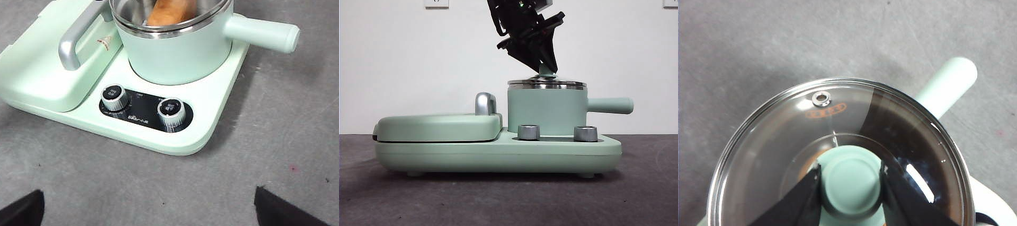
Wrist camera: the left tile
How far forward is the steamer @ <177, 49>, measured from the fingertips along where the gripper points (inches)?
10.5

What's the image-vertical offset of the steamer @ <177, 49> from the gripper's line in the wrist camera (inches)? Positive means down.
-1.0

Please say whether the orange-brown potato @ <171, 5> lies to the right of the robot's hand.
Yes.

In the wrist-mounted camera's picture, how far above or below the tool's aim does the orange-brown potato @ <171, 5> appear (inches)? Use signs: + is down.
-2.9

